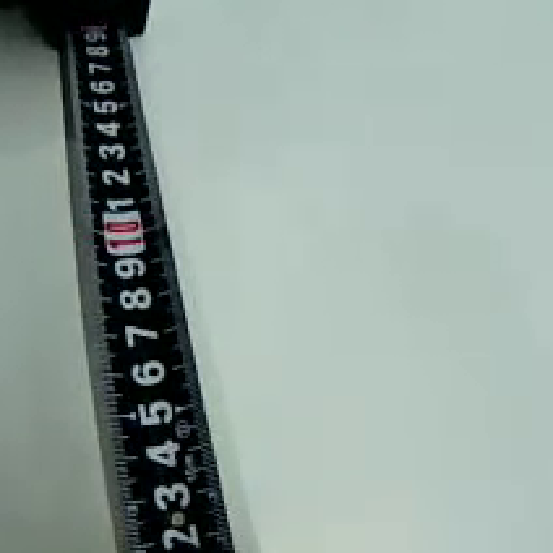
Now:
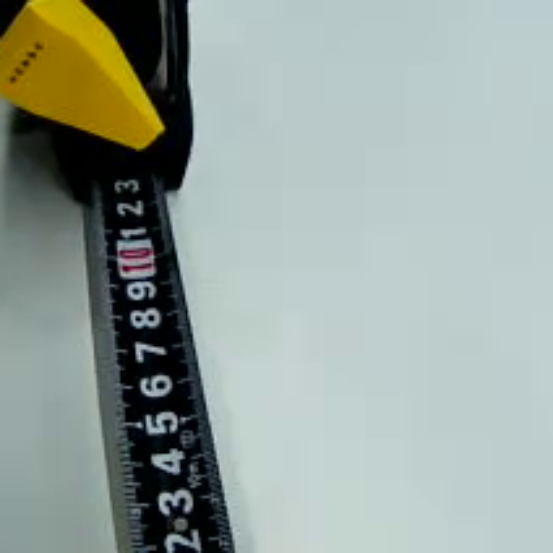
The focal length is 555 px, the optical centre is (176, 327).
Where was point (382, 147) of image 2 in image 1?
[333, 14]
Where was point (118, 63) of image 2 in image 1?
out of view
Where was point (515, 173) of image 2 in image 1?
[464, 43]
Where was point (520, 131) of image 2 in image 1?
[472, 10]
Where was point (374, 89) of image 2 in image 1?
out of view
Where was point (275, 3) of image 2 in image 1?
out of view
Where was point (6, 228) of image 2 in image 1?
out of view
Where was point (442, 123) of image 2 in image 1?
out of view
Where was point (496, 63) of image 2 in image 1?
out of view
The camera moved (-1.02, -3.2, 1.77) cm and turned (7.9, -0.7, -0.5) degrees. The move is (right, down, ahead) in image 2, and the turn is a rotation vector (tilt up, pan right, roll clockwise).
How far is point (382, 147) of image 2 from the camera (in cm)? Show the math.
Same point in image 1: (333, 14)
Lens distortion: too large to triangulate
Estimated depth ~ 19.7 cm
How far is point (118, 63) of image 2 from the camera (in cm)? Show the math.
Same point in image 1: out of view, so can't triangulate
Estimated depth ~ 13.1 cm
